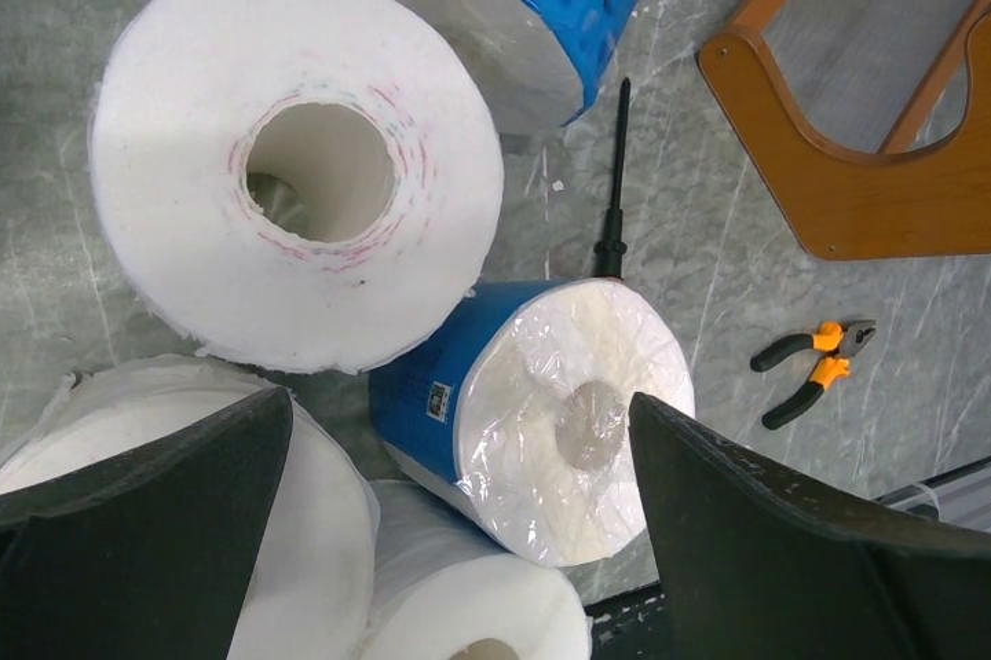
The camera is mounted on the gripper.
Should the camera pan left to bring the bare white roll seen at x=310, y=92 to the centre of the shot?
Yes
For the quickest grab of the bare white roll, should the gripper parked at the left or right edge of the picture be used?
Left
